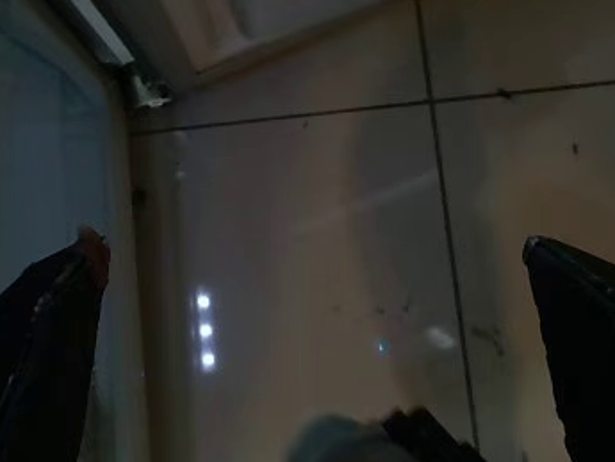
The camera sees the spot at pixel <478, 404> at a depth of 62 centimeters.
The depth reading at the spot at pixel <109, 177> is 53 centimeters.
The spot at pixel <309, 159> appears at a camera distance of 63 centimeters.
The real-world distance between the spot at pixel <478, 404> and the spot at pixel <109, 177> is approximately 35 centimeters.
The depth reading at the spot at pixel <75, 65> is 46 centimeters.
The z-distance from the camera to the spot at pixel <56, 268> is 9 centimeters.
